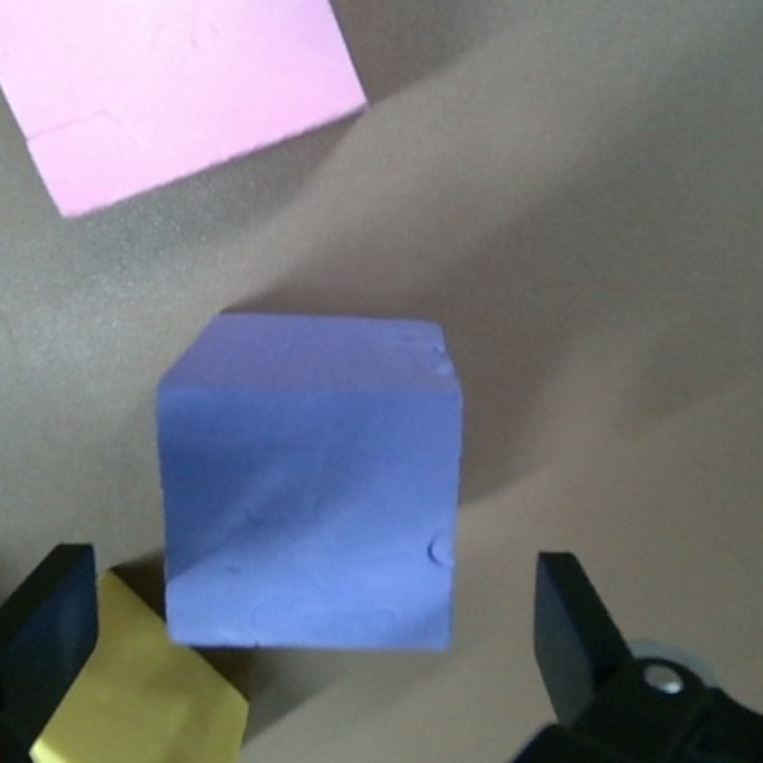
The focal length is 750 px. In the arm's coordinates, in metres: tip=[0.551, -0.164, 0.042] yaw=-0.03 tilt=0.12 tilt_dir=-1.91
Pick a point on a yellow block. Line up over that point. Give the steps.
Yellow block: pixel (136, 694)
Going straight down, the gripper lands at: (316, 590)
Error right in the image ≈ -0.052 m
Error up in the image ≈ -0.046 m
Image right, in the arm's axes = (cos(yaw), sin(yaw)) = (cos(-0.03), sin(-0.03)) = (1.000, -0.030)
Image up, in the arm's axes = (-sin(yaw), cos(yaw)) = (0.030, 1.000)
Move = error right * image right + error up * image up = -0.052 * (1.000, -0.030) + (-0.046) * (0.030, 1.000) = (-0.053, -0.044) m
New position = tip + move = (0.551, -0.164) + (-0.053, -0.044) = (0.498, -0.208) m
Length of the move = sqrt((-0.053)^2 + (-0.044)^2) = 0.069 m
Already lined up (within 0.02 m)? 0.069 >= 0.02, so no
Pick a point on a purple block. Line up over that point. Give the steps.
Purple block: pixel (310, 483)
Going straight down, the gripper lands at: (316, 590)
Error right in the image ≈ 0.001 m
Error up in the image ≈ 0.029 m
Image right, in the arm's axes = (cos(yaw), sin(yaw)) = (cos(-0.03), sin(-0.03)) = (1.000, -0.030)
Image up, in the arm's axes = (-sin(yaw), cos(yaw)) = (0.030, 1.000)
Move = error right * image right + error up * image up = 0.001 * (1.000, -0.030) + 0.029 * (0.030, 1.000) = (0.002, 0.029) m
New position = tip + move = (0.551, -0.164) + (0.002, 0.029) = (0.553, -0.135) m
Length of the move = sqrt(0.002^2 + 0.029^2) = 0.029 m
Already lined up (within 0.02 m)? 0.029 >= 0.02, so no
